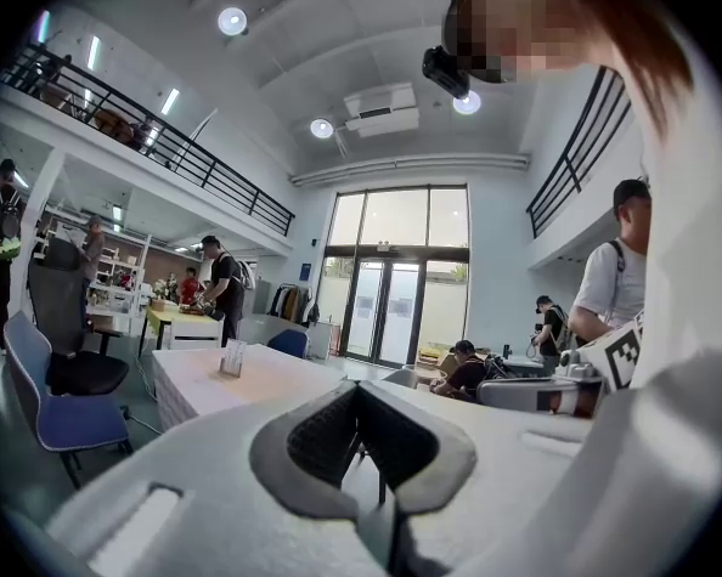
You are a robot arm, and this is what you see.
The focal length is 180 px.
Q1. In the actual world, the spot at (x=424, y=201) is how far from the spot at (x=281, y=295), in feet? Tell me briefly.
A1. About 13.8 ft apart.

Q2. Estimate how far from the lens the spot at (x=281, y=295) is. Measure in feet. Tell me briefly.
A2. About 13.7 ft.

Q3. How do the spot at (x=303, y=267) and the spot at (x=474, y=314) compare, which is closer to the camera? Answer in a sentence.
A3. That's the spot at (x=474, y=314).

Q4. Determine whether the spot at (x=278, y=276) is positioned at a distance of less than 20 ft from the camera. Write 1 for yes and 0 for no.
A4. 1

